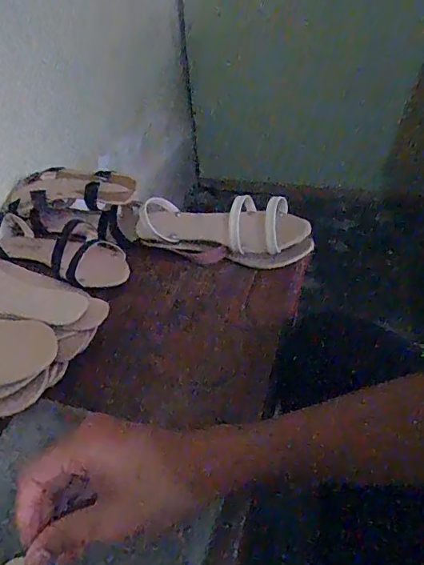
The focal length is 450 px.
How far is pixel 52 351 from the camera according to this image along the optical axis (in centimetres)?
46.1

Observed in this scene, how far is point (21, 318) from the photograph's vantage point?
0.503 metres

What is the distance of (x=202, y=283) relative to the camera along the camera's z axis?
0.587 metres

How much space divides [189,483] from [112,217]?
367mm

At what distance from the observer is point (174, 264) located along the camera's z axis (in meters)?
0.608

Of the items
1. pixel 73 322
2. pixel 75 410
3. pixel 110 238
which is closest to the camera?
pixel 75 410

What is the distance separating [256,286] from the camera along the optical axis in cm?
57.7

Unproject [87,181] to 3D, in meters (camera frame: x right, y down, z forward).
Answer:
(-0.172, -0.140, 0.627)

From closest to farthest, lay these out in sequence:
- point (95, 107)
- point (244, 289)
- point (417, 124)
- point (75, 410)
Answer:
1. point (417, 124)
2. point (75, 410)
3. point (244, 289)
4. point (95, 107)

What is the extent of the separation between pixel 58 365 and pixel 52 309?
7.2 centimetres

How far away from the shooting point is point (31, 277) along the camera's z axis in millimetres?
608

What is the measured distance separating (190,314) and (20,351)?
0.637ft

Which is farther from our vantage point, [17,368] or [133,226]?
[133,226]

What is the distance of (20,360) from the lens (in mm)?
454

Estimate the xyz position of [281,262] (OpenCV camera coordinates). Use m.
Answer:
(0.089, -0.026, 0.583)

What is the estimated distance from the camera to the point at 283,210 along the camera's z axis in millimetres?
592

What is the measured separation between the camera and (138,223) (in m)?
0.610

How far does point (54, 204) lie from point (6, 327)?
21.2 cm

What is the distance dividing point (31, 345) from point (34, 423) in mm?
81

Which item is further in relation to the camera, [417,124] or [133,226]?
[133,226]

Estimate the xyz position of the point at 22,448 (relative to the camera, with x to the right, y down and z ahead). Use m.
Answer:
(-0.174, 0.152, 0.416)

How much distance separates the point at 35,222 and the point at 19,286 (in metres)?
0.124
